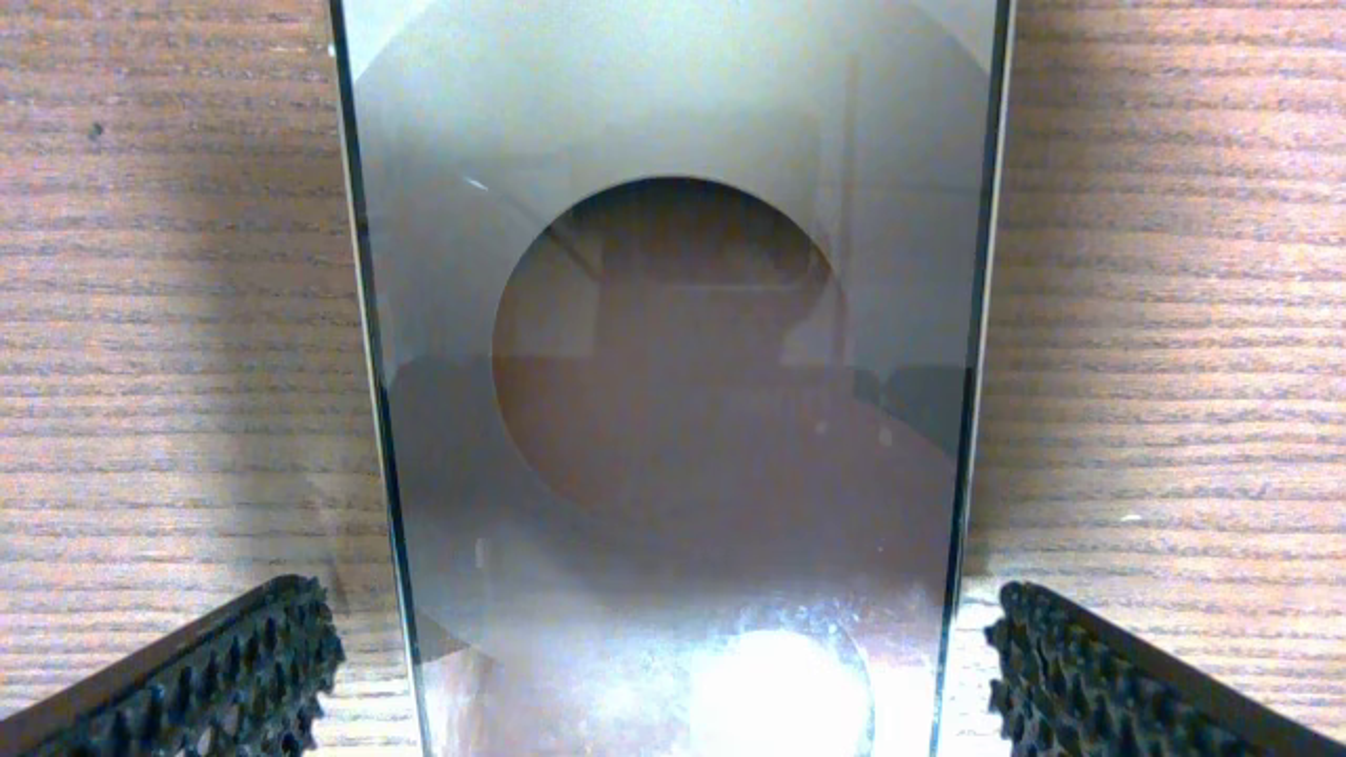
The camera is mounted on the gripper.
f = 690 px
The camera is 9.2cm above the table.
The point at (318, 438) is 0.0cm above the table.
